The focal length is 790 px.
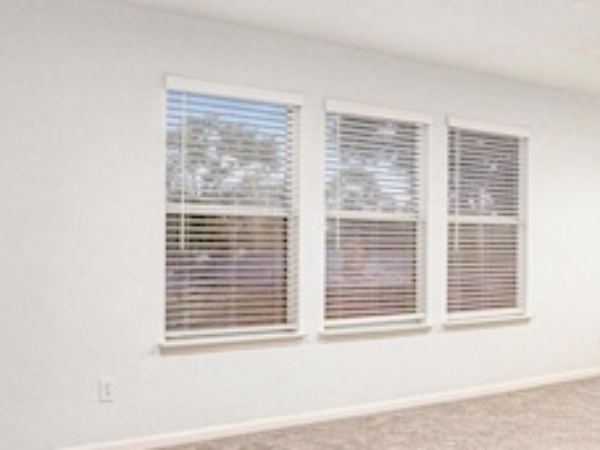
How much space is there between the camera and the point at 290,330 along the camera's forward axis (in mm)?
5293

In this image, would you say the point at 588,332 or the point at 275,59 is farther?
the point at 588,332

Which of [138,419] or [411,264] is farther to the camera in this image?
[411,264]

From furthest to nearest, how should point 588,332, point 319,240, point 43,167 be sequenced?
point 588,332, point 319,240, point 43,167

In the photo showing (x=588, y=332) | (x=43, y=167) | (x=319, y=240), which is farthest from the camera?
(x=588, y=332)

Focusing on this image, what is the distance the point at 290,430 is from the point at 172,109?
2.15 m

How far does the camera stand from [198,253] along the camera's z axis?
502cm

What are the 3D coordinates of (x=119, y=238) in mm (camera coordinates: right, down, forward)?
(-1014, 85, 4733)

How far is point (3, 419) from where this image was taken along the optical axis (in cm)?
439

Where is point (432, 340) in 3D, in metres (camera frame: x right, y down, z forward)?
(1.04, 0.89, 5.95)

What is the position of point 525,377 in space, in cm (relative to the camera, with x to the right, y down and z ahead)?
(193, 130, 648)

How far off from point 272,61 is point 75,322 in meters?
2.05

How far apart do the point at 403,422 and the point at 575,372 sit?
2.41 metres

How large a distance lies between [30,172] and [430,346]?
3.07 metres

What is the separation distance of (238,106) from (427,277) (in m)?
1.94

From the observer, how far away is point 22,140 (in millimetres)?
4502

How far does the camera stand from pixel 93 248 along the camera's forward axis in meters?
4.66

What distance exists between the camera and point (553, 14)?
182 inches

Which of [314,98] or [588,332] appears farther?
[588,332]

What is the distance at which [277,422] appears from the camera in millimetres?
5169

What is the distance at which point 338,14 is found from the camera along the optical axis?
484 centimetres

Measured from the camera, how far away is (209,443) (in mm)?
4817

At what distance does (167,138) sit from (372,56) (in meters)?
1.69
